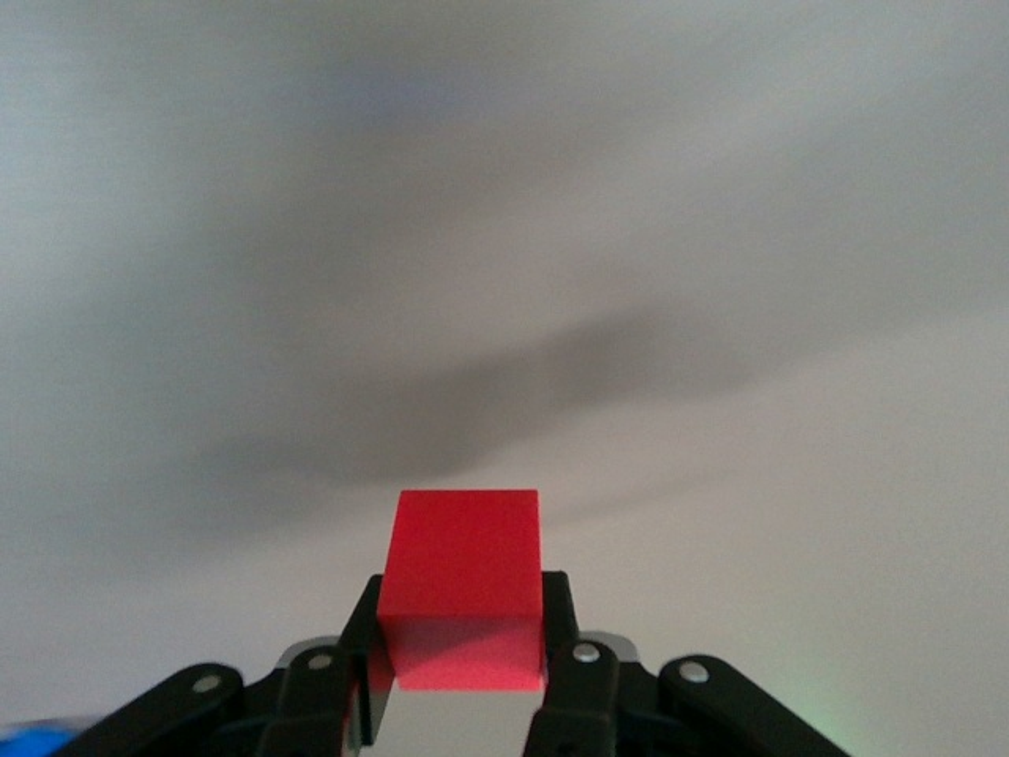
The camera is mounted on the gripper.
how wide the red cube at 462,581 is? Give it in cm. Looks like 3.6 centimeters.
